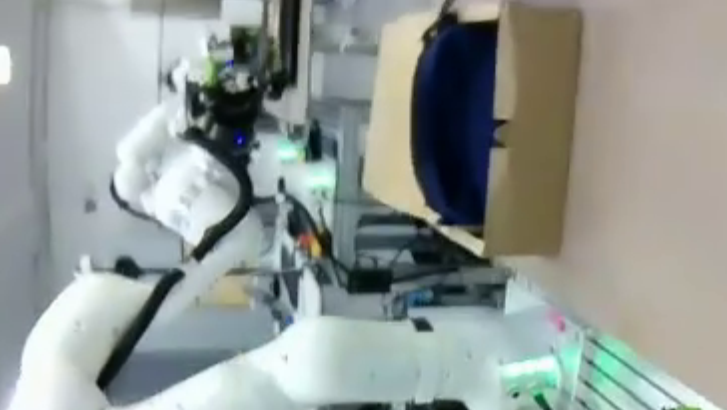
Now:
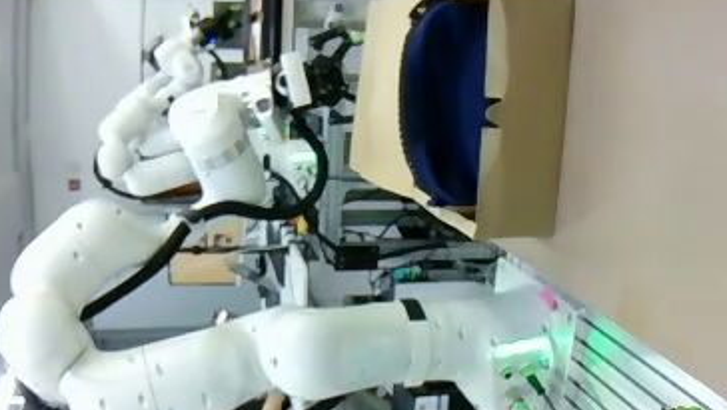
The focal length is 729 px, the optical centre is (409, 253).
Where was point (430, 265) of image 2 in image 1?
[443, 289]
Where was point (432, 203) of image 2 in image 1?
[441, 221]
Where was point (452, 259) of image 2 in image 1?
[464, 284]
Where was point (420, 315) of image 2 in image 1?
[428, 327]
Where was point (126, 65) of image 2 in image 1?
[143, 87]
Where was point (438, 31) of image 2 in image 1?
[449, 53]
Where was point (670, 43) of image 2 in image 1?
[672, 64]
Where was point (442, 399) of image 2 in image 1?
out of view
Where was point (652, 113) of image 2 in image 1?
[654, 132]
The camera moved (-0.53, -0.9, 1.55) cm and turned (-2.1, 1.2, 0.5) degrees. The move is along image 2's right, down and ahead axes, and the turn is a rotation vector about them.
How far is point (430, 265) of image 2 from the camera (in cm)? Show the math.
Match in image 1: (443, 289)
Lens distortion: small
With the camera's turn undone = (443, 289) rotated by (2.1, -1.2, -0.5) degrees = (428, 262)
Parallax in y = 262 - 265 = -3 px, too small to triangulate
Depth by eye ≈ 291.2 cm
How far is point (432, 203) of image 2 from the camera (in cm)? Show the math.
Match in image 1: (441, 221)
Lens distortion: small
With the camera's turn undone = (441, 221) rotated by (2.1, -1.2, -0.5) degrees = (425, 194)
Parallax in y = 194 - 203 = -9 px, too small to triangulate
Depth by eye ≈ 78.3 cm
